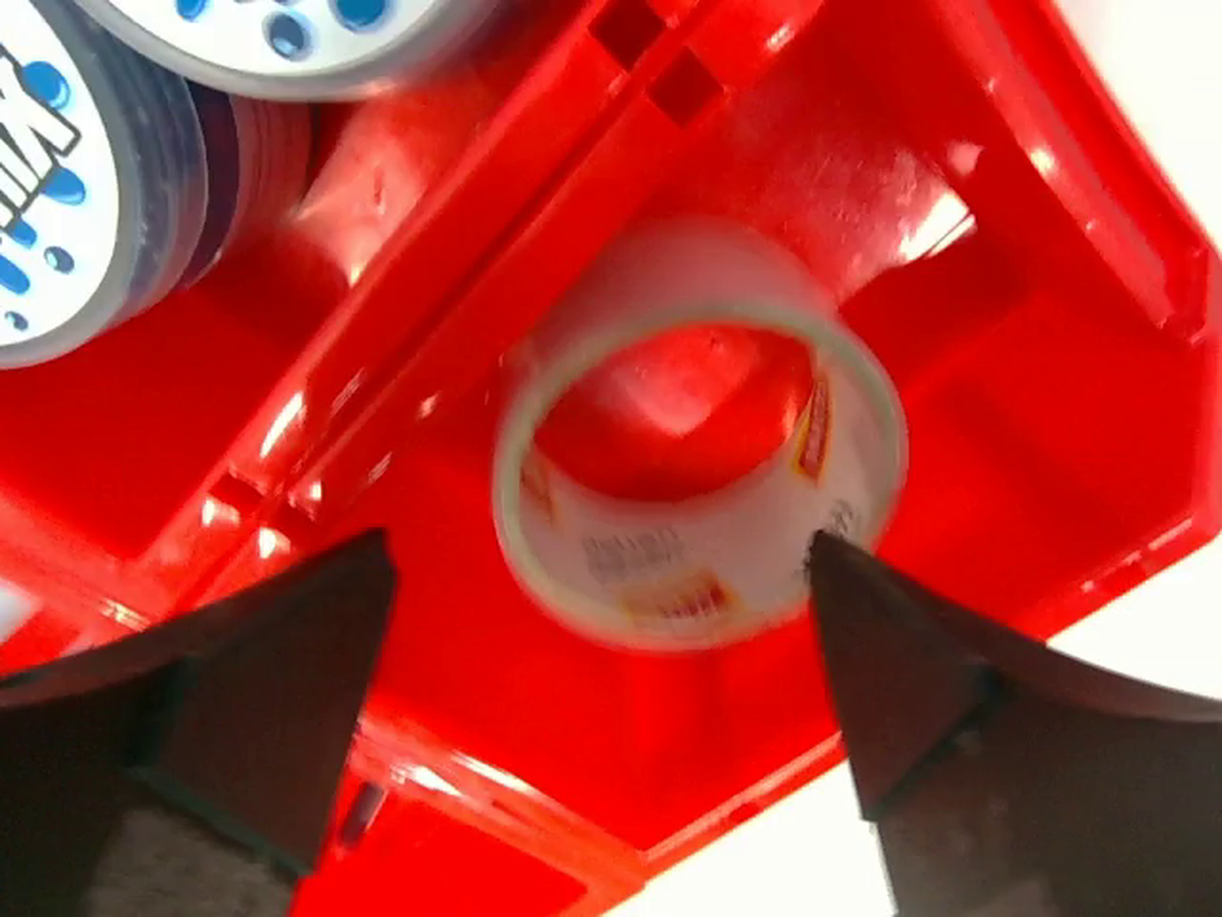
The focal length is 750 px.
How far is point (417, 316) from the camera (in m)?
0.102
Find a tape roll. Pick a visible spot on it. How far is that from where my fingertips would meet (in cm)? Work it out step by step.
Where the fingertips would meet: at (598, 549), depth ≈ 14.9 cm
Tape roll: at (701, 572), depth ≈ 17.6 cm
Ahead = object depth − fingertip depth = 17.6 − 14.9 = 2.7 cm
Right of the fingertips ≈ 2.3 cm
Down from the fingertips ≈ 0.9 cm
Straight-line distance = √(ahead² + right² + down²) = √(2.7² + 2.3² + 0.9²) = 3.7 cm
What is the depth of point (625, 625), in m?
0.164
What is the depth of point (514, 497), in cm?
15.0
